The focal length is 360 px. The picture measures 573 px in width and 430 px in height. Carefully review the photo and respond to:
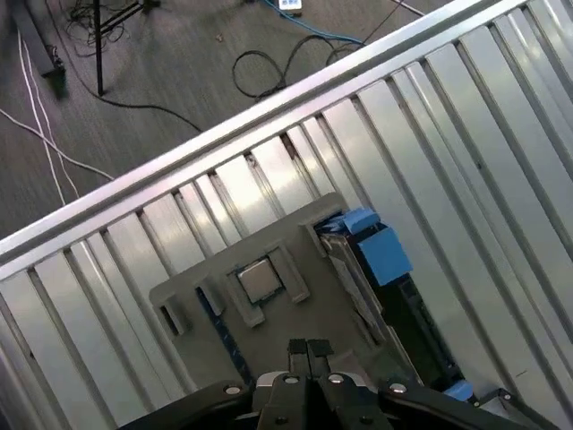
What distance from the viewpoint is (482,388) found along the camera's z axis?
13.62 inches

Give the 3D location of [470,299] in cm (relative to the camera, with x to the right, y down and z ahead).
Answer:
(18.5, 8.0, 35.0)

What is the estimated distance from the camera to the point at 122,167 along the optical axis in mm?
1202

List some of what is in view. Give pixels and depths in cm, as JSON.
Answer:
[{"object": "small square silver processor chip", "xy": [260, 280], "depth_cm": 32.8}, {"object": "grey floor", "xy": [135, 99], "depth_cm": 120.4}, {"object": "ribbed aluminium worktop", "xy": [501, 117], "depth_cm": 35.6}]

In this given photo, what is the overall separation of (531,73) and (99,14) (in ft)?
4.173

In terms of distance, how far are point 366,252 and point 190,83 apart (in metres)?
1.184

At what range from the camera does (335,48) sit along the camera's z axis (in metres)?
1.224

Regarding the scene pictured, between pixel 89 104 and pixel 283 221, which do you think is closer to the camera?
pixel 283 221

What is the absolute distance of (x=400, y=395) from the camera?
0.104 m

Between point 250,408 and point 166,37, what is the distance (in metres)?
1.351

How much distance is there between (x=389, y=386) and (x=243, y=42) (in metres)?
1.298

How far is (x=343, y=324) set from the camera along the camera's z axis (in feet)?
1.106

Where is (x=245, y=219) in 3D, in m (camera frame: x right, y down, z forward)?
(-0.038, 0.000, 0.348)

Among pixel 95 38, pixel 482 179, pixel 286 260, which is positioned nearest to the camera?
pixel 286 260

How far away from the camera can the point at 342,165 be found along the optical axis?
1.157 ft

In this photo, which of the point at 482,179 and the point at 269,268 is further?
the point at 482,179

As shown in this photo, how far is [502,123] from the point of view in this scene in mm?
357

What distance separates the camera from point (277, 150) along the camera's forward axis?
1.153 ft
